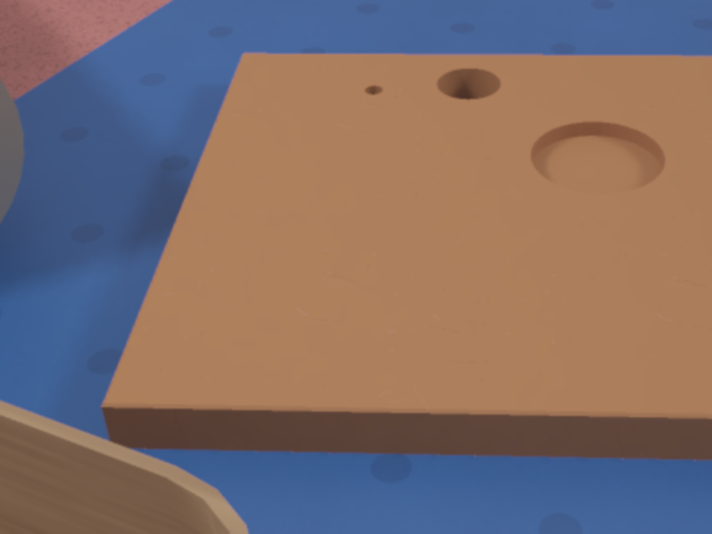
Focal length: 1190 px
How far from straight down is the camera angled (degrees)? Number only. 52
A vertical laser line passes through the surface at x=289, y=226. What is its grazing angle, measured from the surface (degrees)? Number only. 90
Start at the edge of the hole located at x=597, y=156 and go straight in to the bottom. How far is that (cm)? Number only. 0.4
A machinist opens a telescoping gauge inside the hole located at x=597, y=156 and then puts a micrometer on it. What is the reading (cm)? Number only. 3.0
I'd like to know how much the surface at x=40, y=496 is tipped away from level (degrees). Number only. 90
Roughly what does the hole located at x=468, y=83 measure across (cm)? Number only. 1.6
